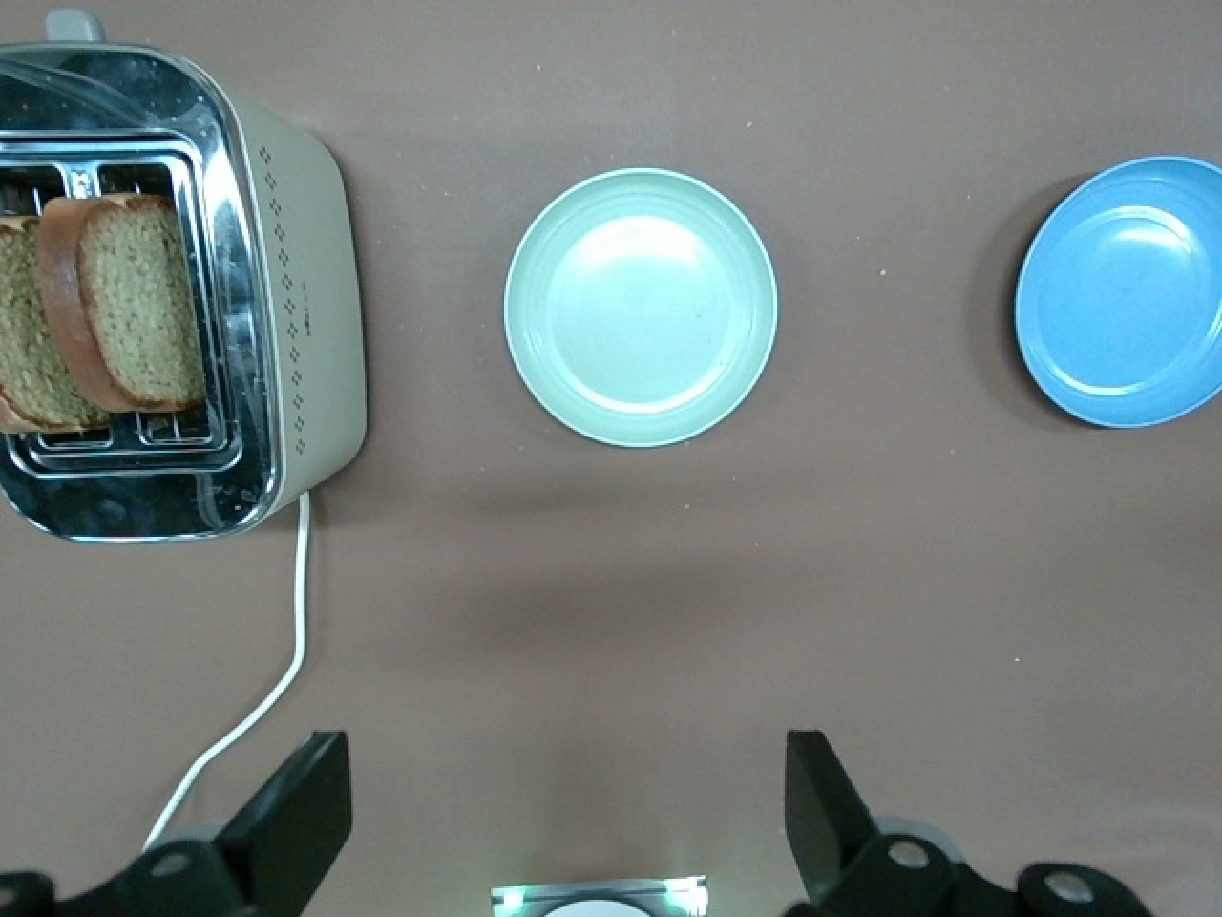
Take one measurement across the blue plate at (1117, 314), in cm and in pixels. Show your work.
True size: about 19.4 cm
Edges: (1118, 165), (1118, 426)
Apparent size = 426 - 165 = 261 px
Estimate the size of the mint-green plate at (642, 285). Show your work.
True size: about 20.0 cm
Edges: (640, 169), (640, 446)
Apparent size = 446 - 169 = 277 px
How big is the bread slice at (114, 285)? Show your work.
True size: about 10.0 cm
Edges: (100, 197), (136, 410)
Apparent size = sqrt((136 - 100)^2 + (410 - 197)^2) = 216 px
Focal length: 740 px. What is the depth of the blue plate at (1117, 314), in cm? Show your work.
Distance from the camera = focal length * true size / apparent size = 740 * 19.4 / 261 = 55.0 cm
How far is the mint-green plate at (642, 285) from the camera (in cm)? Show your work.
Distance from the camera = focal length * true size / apparent size = 740 * 20.0 / 277 = 53.4 cm
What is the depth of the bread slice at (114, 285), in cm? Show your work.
Distance from the camera = focal length * true size / apparent size = 740 * 10.0 / 216 = 34.3 cm
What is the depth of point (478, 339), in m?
0.563
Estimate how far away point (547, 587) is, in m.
0.609
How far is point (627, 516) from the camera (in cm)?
59.8
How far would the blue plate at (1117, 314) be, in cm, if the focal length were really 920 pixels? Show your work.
Distance from the camera = focal length * true size / apparent size = 920 * 19.4 / 261 = 68.4 cm
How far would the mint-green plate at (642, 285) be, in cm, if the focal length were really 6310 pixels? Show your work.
Distance from the camera = focal length * true size / apparent size = 6310 * 20.0 / 277 = 455.6 cm
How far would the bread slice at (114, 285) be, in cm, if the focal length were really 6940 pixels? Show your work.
Distance from the camera = focal length * true size / apparent size = 6940 * 10.0 / 216 = 321.3 cm
